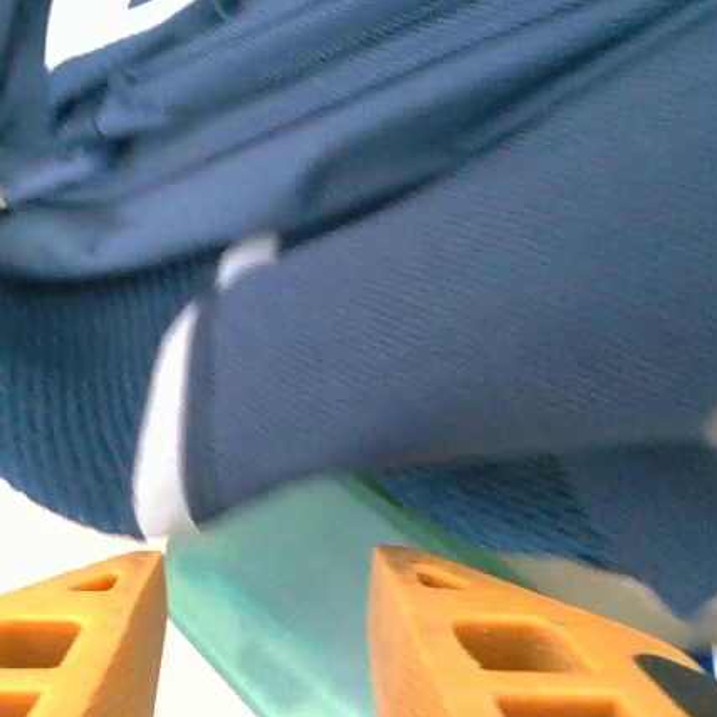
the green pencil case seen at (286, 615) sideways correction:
right: 4 millimeters
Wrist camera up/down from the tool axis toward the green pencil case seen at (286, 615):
down
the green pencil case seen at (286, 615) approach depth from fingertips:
56 millimeters
